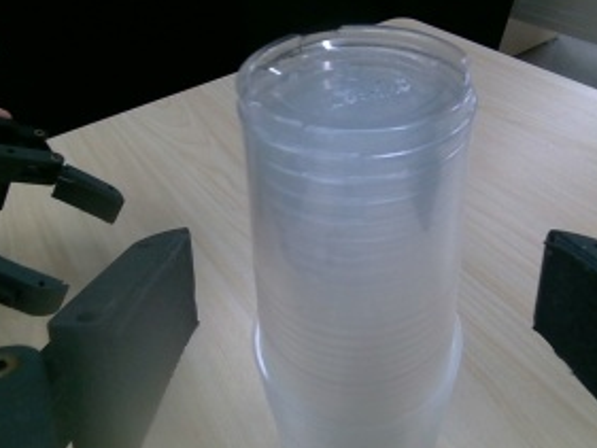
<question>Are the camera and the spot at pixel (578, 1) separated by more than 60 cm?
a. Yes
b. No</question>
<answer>a.</answer>
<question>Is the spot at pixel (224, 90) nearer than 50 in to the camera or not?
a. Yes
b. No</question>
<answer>a.</answer>
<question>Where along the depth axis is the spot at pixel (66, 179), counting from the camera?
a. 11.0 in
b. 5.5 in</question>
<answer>a.</answer>
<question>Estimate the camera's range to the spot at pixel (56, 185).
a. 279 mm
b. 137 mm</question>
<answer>a.</answer>
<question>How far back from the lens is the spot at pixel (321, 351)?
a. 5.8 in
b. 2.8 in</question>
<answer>a.</answer>
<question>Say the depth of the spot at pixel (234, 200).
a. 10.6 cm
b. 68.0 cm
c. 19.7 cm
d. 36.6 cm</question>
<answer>d.</answer>
